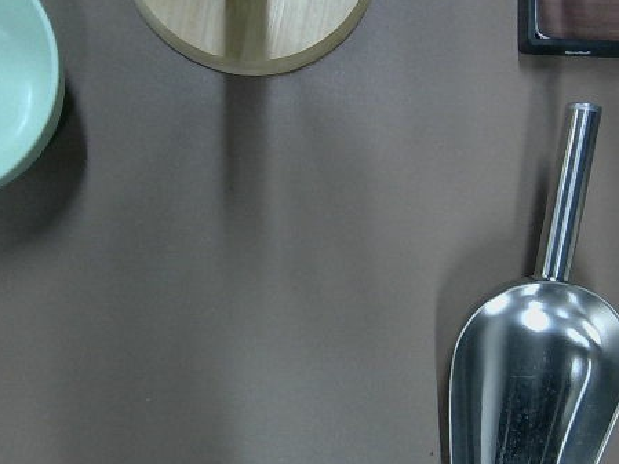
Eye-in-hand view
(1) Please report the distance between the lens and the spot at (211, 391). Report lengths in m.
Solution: Maybe 0.364 meters.
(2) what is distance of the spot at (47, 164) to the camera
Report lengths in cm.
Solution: The depth is 37.2 centimeters.
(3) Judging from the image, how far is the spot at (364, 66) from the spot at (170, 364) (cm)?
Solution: Approximately 20.7 centimeters.
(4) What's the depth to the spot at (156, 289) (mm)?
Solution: The camera is 368 millimeters from the spot at (156, 289).
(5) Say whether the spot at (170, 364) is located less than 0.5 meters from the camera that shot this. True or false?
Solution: True
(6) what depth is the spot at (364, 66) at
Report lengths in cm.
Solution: Around 38.0 centimeters.
